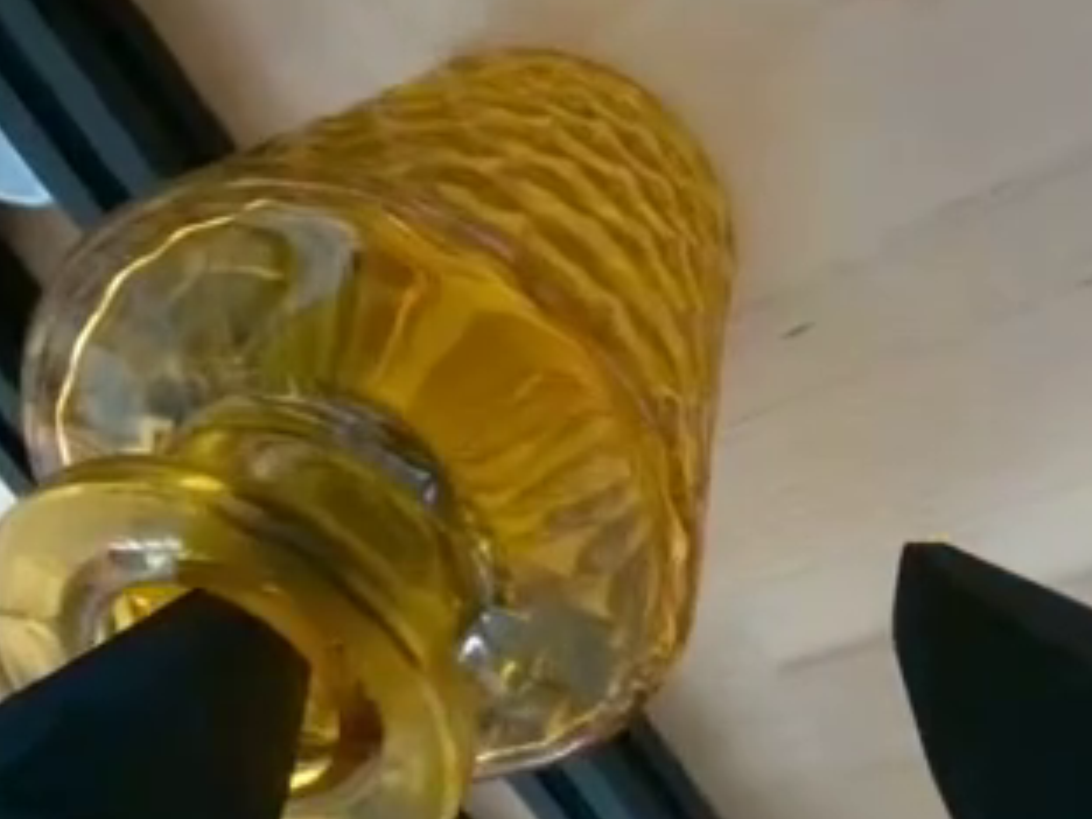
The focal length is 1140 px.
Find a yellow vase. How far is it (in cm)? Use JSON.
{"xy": [372, 344], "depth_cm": 10.2}
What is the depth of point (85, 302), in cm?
11.3
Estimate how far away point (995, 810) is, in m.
0.088
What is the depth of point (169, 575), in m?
0.091
